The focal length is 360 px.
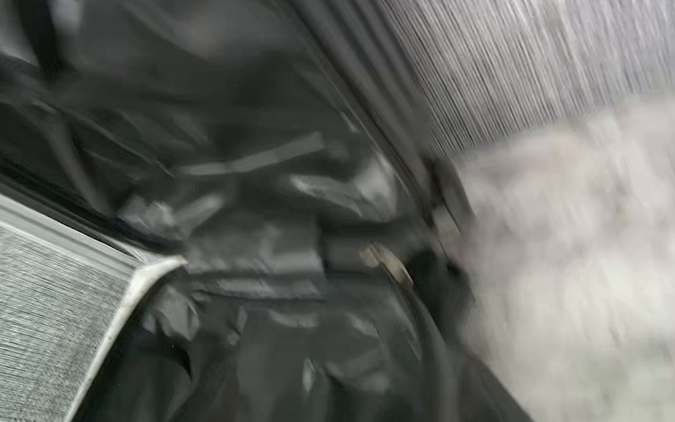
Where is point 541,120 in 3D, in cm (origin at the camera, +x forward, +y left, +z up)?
(34.4, -20.4, 8.5)

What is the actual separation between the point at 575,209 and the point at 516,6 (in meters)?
0.166

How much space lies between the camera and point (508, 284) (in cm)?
29.7

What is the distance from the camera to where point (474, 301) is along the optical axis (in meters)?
0.308

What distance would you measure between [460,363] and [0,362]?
80.9 cm

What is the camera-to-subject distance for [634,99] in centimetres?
29.6

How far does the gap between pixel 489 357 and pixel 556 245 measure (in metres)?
0.099

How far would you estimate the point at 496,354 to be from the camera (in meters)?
0.280

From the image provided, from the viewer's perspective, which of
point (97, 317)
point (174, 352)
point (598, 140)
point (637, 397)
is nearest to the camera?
point (637, 397)

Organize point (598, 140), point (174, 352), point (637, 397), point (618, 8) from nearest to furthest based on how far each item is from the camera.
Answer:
point (637, 397)
point (618, 8)
point (598, 140)
point (174, 352)

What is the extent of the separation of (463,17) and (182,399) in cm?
46.2

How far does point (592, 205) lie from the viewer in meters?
0.281

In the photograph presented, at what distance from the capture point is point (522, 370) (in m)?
0.265

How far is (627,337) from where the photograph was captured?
0.766 feet

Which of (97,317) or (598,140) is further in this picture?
(97,317)

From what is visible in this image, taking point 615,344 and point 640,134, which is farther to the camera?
point 640,134

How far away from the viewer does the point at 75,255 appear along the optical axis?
0.781m

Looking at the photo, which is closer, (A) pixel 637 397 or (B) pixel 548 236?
(A) pixel 637 397

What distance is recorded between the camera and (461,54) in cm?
32.4

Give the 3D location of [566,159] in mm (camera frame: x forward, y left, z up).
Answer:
(312, -206, 44)

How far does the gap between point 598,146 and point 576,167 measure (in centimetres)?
2.4

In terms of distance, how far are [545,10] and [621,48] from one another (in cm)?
7.0

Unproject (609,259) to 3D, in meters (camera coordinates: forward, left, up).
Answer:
(0.258, -0.200, -0.032)
